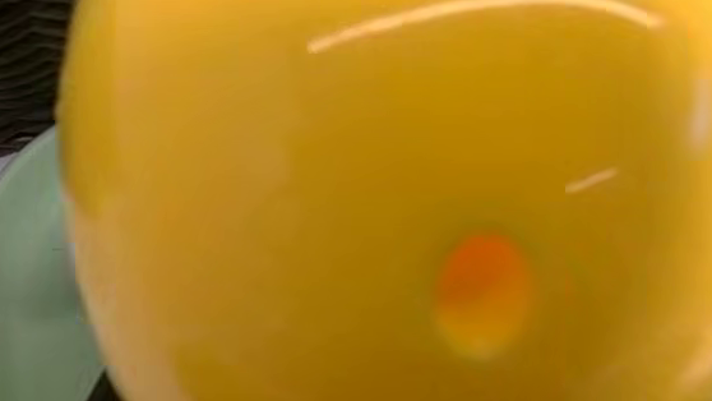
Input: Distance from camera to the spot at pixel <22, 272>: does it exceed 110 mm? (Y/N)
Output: Y
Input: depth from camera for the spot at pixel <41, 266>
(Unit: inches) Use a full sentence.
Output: Relative to the camera, the spot at pixel <41, 266> sits at a depth of 6.6 in.
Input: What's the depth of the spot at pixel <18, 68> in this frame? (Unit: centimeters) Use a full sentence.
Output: The spot at pixel <18, 68> appears at a camera distance of 15.9 cm.
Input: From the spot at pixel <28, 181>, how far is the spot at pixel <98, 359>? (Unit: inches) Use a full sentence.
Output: The real-world distance between the spot at pixel <28, 181> and the spot at pixel <98, 359> is approximately 1.7 in.
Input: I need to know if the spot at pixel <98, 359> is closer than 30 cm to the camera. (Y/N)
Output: Y
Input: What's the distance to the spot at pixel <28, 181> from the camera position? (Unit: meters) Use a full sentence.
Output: The spot at pixel <28, 181> sits 0.172 m from the camera.
